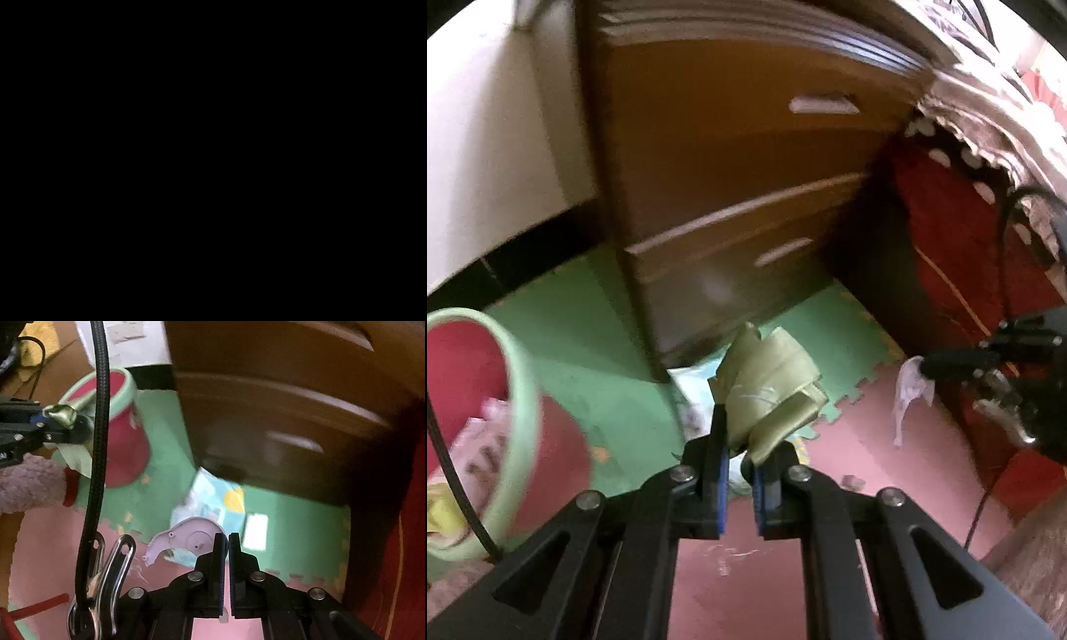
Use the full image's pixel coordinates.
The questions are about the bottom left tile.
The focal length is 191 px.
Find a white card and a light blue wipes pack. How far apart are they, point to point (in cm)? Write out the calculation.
White card: pixel (255, 531), depth ≈ 42.3 cm
Light blue wipes pack: pixel (212, 498), depth ≈ 43.4 cm
Gap in the image plane ≈ 12.3 cm
Depth gap = 43.4 − 42.3 = 1.1 cm
Distance = √(gap in the image plane² + depth gap²) = √(12.3² + 1.1²) = 12.3 cm
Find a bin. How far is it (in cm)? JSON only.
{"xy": [128, 430], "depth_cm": 37.4}
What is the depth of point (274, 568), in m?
0.386
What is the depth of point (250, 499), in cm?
46.3
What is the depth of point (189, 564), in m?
0.384
